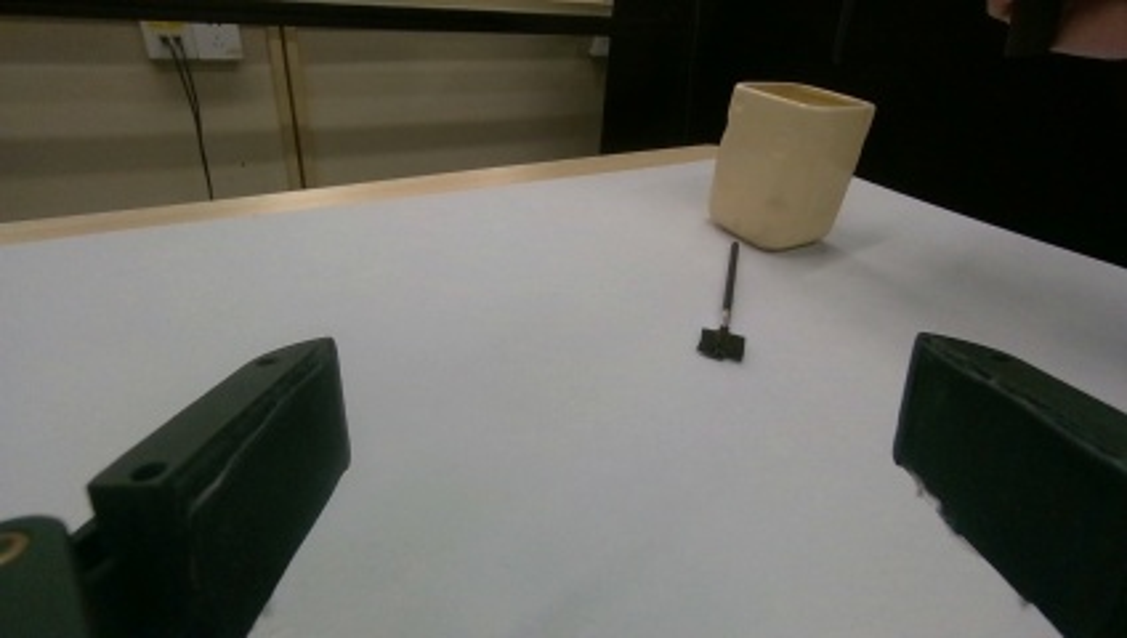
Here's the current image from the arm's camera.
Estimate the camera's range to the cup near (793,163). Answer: 40.3 cm
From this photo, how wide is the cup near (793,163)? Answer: 10.0 cm
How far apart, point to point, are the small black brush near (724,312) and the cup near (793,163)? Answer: 13.3 cm
